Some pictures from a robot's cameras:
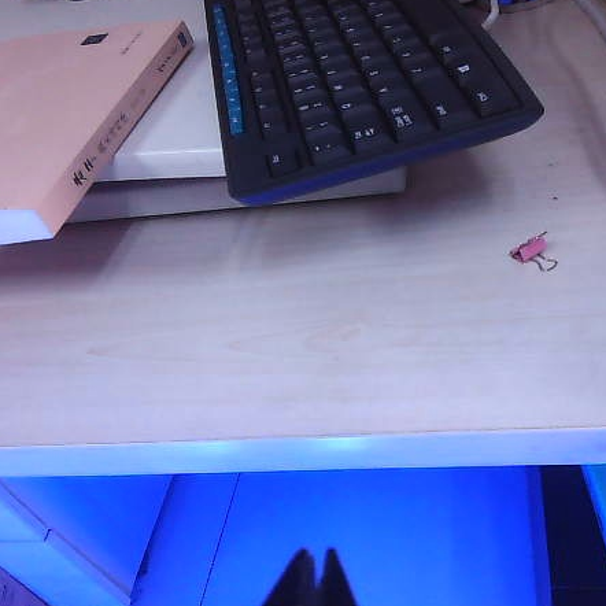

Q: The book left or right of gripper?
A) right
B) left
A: B) left
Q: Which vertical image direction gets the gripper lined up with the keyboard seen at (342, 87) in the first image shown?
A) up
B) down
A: A) up
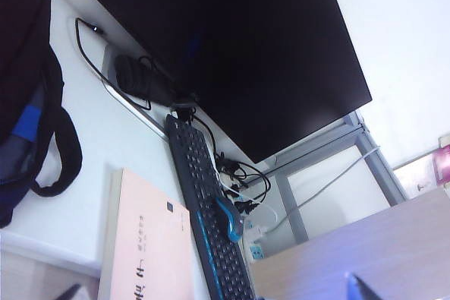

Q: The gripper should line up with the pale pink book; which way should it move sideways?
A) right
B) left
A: B) left
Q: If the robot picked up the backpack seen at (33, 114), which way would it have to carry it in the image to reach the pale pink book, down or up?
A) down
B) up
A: A) down
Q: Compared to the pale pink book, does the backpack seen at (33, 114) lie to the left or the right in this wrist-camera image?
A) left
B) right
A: A) left
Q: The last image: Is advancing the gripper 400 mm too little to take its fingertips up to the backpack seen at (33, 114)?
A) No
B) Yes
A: A) No
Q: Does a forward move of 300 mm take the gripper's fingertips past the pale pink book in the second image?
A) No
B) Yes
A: B) Yes
